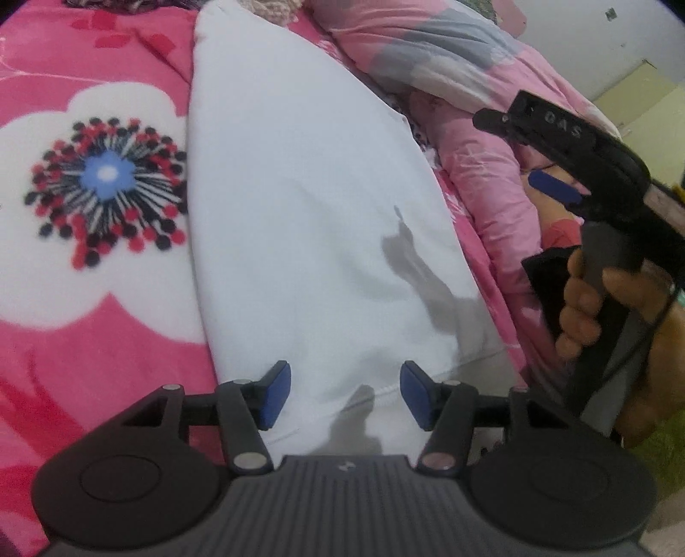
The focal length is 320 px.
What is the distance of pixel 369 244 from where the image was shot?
24.0cm

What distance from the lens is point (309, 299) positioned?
7.68 inches

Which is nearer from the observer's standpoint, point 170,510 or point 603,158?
point 170,510

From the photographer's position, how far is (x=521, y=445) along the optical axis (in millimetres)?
60

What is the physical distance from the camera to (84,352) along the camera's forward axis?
122mm

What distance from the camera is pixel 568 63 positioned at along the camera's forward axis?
1.067 meters

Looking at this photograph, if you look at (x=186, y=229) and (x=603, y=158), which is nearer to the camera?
(x=603, y=158)

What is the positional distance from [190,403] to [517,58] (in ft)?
1.890

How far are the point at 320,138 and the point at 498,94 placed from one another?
308mm

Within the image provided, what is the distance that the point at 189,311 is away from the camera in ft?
0.544

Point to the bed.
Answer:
(64, 300)

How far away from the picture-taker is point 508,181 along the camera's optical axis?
38.9 centimetres

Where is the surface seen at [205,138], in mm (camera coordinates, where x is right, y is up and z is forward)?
(-103, 114, 199)

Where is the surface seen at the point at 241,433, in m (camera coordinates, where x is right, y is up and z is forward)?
(-0.026, -0.035, 0.071)

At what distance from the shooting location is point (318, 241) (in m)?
0.217

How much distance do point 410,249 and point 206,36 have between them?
1.086 ft

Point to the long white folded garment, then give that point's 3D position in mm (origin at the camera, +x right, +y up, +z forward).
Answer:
(308, 223), at (-26, 48, 219)

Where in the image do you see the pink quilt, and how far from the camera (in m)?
(484,180), 0.394 m

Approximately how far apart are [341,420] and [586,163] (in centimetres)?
19.8

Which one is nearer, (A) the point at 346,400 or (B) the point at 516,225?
(A) the point at 346,400
